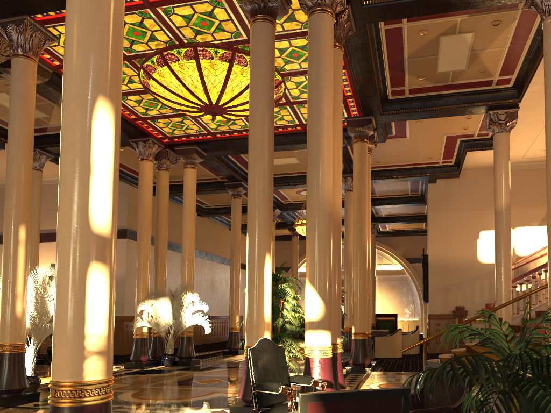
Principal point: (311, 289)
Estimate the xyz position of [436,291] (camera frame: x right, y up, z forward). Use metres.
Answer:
(4.26, -0.07, 16.10)

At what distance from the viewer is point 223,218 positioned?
2323 centimetres

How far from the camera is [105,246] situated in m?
2.94

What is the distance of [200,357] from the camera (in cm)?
1477

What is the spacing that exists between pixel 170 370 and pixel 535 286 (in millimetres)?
9557

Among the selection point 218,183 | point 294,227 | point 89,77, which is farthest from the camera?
point 294,227

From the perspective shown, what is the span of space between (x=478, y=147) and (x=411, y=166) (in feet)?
8.86

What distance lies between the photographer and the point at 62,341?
9.25 feet

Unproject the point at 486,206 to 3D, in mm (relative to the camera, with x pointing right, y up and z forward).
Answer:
(5887, 2824, 15900)

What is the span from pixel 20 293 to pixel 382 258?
22.3 meters

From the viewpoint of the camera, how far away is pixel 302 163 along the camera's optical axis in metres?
15.0

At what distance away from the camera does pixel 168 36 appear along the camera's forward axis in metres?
8.14

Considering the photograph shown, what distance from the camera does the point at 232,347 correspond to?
15691 millimetres

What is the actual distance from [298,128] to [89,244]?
1014cm

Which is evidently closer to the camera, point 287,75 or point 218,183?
point 287,75

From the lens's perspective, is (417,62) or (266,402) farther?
(417,62)

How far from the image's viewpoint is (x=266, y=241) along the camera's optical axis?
20.5 ft

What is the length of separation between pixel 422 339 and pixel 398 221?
6.13 m

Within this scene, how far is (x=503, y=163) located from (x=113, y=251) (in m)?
9.64

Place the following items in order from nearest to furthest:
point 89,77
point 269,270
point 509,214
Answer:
point 89,77
point 269,270
point 509,214

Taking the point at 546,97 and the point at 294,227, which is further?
the point at 294,227

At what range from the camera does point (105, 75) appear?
296 cm

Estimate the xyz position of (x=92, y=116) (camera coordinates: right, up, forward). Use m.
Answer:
(-1.38, 1.08, 2.91)
